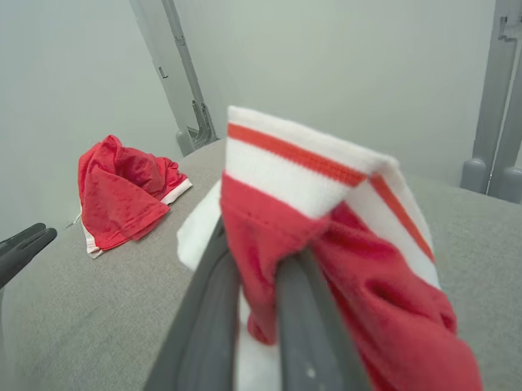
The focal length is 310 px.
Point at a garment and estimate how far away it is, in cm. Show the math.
Position in the image: (133, 182)
Opposite edges: (80, 157), (152, 228)
Size in the image = √((152 − 80)² + (228 − 157)²) = 101 px
Actual size ≈ 14.3 cm
Distance = focal length × actual size / size in the image = 310 × 14.3 / 101 = 43.9 cm
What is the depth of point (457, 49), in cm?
52.8
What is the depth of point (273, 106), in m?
0.939
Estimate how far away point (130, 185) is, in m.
0.435
